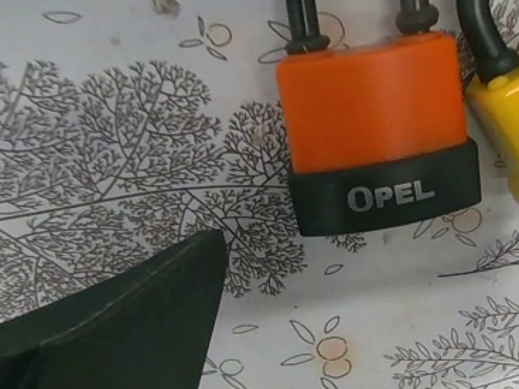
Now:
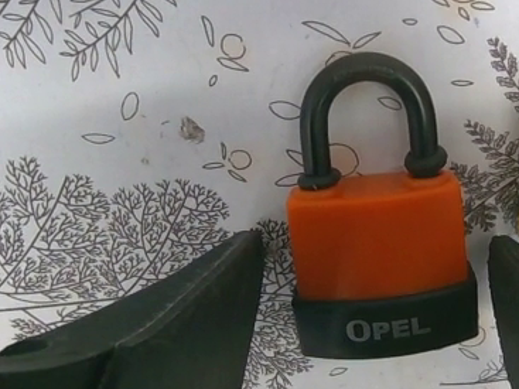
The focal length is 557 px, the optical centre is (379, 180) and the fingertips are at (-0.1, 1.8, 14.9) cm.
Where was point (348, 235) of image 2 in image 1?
[341, 97]
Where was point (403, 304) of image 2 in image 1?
[405, 167]
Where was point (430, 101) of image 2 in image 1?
out of view
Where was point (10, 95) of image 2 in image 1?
out of view
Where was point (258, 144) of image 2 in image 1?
[237, 17]
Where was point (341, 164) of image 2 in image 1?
[328, 32]
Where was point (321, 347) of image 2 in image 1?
[321, 224]
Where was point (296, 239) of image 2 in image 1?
[288, 108]
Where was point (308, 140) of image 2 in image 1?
out of view
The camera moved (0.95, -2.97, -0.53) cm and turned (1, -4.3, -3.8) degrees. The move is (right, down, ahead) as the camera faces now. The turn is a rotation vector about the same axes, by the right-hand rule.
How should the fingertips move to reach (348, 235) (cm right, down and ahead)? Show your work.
Match in image 1: (341, 97)
Lens distortion: small
With the camera's turn undone = (341, 97) rotated by (-1, 4.3, 3.8) degrees = (388, 106)
Disparity in y = 106 - 235 = -129 px
Pixels from centre = 106 - 180 = -74 px
Depth = (focal length * move down - pixels from centre * move ahead) / disparity = (557 * (-2.97) - (-74) * (-0.53)) / (-129) = (-1654.29 - 39.22) / (-129) = -1693.51 / (-129) = 13.1 cm
Right of the camera = (x - centre x) * depth / focal length = (348 - 379) * 13.1 / 557 = -0.7 cm
Down from the camera = (y - centre y) * depth / focal length = (235 - 180) * 13.1 / 557 = 1.3 cm
Offset = (right, down, depth) - fingertips = (-0.7, 1.3, 13.1) - (-0.1, 1.8, 14.9) = (-0.6, -0.5, -1.8) cm
Would closing now pinch that exact spot? maybe
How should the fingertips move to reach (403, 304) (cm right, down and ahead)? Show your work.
Match in image 1: (405, 167)
Lens distortion: small
With the camera's turn undone = (405, 167) rotated by (-1, 4.3, 3.8) degrees = (448, 180)
Disparity in y = 180 - 304 = -124 px
Pixels from centre = 180 - 180 = 0 px
Depth = (focal length * move down - pixels from centre * move ahead) / disparity = (557 * (-2.97) - 0 * (-0.53)) / (-124) = (-1654.29 - 0) / (-124) = -1654.29 / (-124) = 13.3 cm
Right of the camera = (x - centre x) * depth / focal length = (403 - 379) * 13.3 / 557 = 0.6 cm
Down from the camera = (y - centre y) * depth / focal length = (304 - 180) * 13.3 / 557 = 3.0 cm
Offset = (right, down, depth) - fingertips = (0.6, 3.0, 13.3) - (-0.1, 1.8, 14.9) = (0.7, 1.2, -1.6) cm
Would closing now pinch that exact spot? yes
